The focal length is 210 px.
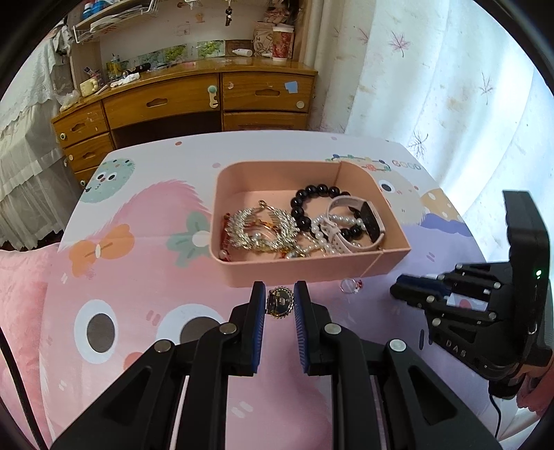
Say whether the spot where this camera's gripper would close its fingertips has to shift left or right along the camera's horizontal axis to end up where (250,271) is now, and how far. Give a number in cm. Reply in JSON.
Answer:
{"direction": "left", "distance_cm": 2.0}

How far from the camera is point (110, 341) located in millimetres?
139

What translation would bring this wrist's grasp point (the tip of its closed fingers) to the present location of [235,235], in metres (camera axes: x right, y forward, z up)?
(-0.039, 0.075, 0.034)

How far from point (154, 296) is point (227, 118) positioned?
29.44 inches

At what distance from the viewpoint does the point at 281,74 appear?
0.600 m

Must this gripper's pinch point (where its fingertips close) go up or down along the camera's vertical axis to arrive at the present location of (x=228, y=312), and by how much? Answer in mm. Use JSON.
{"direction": "down", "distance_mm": 33}

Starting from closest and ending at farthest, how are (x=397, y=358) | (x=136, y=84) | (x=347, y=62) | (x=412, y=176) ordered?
(x=397, y=358) < (x=412, y=176) < (x=347, y=62) < (x=136, y=84)

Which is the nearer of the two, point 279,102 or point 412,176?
point 412,176

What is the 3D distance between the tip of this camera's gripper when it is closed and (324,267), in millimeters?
61

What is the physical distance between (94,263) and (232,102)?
2.349 feet

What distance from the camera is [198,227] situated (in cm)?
22.7

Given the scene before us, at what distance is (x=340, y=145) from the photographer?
0.367m

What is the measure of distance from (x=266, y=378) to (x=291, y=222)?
0.502ft

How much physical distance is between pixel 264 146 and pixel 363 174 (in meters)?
0.176

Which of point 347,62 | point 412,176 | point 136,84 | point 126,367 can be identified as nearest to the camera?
point 126,367

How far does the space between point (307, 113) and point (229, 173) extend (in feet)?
2.265

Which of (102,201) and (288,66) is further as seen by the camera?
(288,66)

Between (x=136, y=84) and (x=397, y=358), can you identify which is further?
(x=136, y=84)

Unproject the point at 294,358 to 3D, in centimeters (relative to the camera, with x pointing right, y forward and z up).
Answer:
(1.5, 15.5, -10.3)

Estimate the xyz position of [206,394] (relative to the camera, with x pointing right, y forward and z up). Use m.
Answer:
(-0.018, 0.043, -0.042)

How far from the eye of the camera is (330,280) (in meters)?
0.200

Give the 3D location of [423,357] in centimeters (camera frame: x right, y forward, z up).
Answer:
(15.1, 15.1, -12.5)

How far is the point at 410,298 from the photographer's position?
16.5 cm

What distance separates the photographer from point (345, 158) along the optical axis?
33.9 centimetres

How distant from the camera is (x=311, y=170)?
24.8cm

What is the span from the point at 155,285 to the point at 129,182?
0.191 m

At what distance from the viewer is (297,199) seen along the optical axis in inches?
9.51
